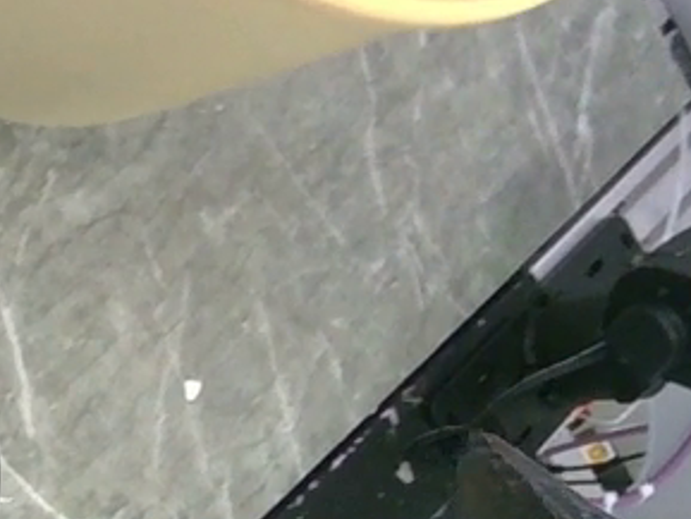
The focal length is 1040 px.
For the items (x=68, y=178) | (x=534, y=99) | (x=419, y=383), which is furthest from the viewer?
(x=534, y=99)

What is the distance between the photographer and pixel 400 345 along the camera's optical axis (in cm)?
56.2

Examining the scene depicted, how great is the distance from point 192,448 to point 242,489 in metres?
0.033

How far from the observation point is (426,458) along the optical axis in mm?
559

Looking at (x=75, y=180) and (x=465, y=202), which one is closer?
(x=75, y=180)

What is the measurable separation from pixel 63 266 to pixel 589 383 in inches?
11.16

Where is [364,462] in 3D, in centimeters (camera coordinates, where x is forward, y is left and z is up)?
(53.6, -0.9, -10.6)

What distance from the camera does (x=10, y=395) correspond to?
0.439 meters

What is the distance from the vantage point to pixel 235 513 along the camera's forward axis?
491mm

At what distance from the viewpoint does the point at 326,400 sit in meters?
0.530

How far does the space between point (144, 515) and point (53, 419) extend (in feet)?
0.204

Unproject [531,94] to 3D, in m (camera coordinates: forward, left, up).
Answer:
(0.646, -0.112, 0.099)

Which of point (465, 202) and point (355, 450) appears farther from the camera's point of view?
point (465, 202)

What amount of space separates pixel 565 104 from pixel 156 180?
0.288 metres

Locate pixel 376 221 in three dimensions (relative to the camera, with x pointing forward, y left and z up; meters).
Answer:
(0.565, -0.015, 0.020)

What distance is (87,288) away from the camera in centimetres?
46.6

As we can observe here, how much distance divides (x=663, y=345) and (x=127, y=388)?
25.5cm

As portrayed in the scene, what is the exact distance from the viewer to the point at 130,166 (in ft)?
1.601

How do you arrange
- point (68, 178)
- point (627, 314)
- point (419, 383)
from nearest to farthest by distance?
point (68, 178) → point (627, 314) → point (419, 383)

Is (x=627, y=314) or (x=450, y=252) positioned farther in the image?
(x=450, y=252)

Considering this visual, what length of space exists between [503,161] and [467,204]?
0.131ft

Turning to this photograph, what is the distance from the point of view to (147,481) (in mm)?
468

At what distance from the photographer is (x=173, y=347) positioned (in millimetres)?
487
